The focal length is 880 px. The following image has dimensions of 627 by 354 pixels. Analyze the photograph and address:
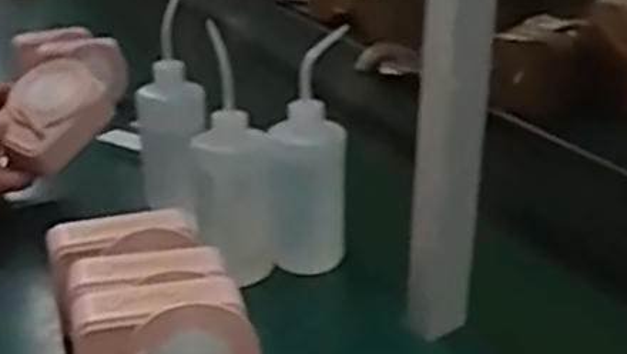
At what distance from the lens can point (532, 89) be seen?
4.299 feet

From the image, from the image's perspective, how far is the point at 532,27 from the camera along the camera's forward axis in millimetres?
1333

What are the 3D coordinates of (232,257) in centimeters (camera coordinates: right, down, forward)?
(-7.7, 7.7, 83.7)

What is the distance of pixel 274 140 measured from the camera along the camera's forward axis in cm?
82.3

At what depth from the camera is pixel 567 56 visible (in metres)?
1.29

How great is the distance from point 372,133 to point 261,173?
791 millimetres

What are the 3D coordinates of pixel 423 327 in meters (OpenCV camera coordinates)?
(0.094, 0.129, 0.749)

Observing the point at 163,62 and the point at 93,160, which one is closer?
the point at 163,62

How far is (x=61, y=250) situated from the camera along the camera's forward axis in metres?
0.72

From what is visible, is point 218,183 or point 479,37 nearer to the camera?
point 479,37

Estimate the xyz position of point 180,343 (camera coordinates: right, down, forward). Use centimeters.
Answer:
(-9.5, 11.8, 61.8)

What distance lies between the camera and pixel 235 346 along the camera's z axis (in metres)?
0.64

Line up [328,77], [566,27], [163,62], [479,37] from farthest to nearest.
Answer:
[328,77]
[566,27]
[163,62]
[479,37]

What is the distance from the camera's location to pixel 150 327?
61.0 cm

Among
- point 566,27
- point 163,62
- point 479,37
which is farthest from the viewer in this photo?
point 566,27

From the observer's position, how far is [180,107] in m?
0.98

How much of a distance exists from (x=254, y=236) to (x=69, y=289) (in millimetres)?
218

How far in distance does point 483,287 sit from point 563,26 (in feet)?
2.25

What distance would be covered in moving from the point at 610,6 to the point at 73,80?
755mm

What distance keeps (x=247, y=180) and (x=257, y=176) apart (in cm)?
1.0

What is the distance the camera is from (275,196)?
2.717 ft

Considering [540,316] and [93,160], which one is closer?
[540,316]

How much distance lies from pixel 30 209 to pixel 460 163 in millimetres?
569
